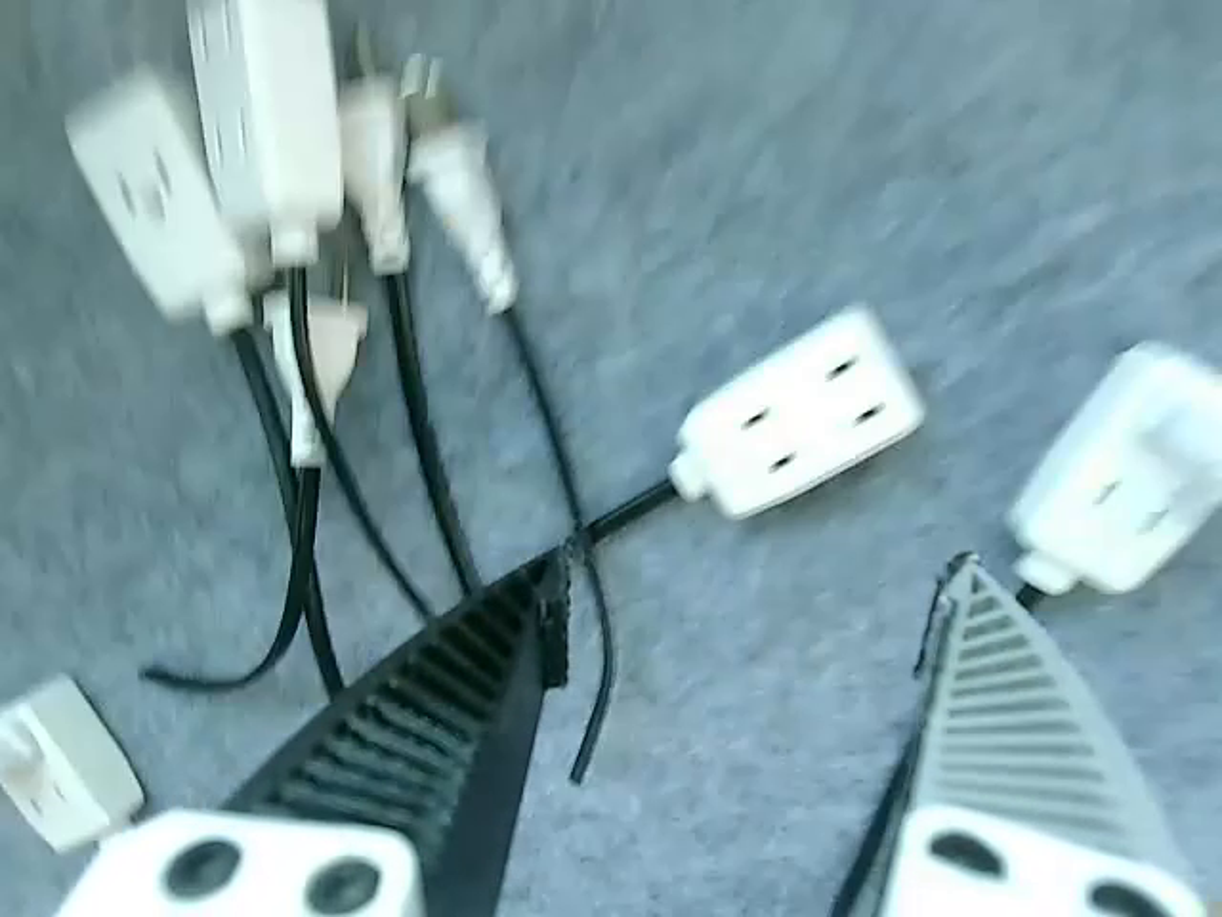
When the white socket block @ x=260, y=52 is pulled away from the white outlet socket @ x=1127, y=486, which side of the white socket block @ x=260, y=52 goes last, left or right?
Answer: Right
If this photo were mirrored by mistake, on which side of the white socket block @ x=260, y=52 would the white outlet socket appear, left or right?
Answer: Left
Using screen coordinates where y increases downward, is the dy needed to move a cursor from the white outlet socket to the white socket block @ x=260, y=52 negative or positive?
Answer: Negative
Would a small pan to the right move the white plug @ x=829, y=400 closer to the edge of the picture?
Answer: No
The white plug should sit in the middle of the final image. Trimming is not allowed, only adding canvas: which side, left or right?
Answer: Right
